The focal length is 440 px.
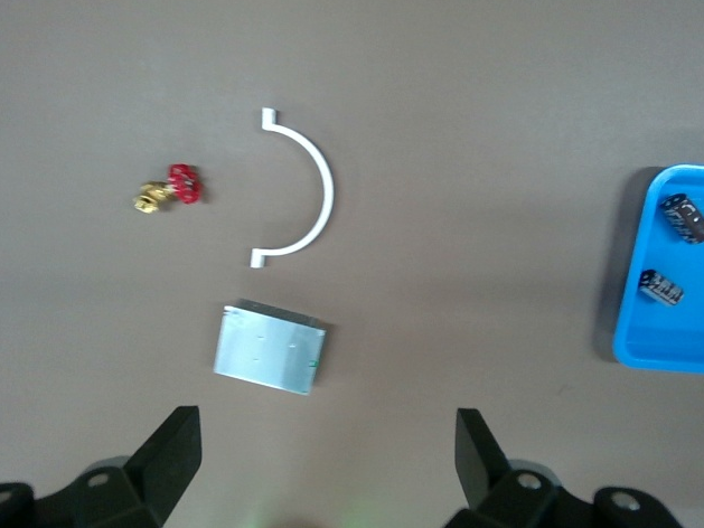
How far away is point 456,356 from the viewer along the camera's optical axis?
1.977 feet

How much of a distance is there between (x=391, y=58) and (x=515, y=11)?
152 mm

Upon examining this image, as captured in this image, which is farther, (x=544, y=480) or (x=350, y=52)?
(x=350, y=52)

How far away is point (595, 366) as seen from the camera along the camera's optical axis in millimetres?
599

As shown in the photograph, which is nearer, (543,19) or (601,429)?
(543,19)

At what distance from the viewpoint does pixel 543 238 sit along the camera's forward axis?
56.1 cm

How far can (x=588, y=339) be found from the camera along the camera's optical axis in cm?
59.1

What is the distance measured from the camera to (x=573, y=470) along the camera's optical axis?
637 millimetres

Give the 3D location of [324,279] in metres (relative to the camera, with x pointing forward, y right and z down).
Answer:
(0.584, -0.038, 0.020)

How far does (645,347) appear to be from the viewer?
581 mm

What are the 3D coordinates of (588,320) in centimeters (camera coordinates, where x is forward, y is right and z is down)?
(58.4, 32.2, 7.7)

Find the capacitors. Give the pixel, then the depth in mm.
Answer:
(687, 217), 519 mm

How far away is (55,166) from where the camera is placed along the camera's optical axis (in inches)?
22.22

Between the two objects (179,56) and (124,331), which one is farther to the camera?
(124,331)

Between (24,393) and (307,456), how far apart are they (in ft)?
1.42

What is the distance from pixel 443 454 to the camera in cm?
63.9

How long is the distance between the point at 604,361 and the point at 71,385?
0.77 meters

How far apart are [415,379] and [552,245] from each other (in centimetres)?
26.0
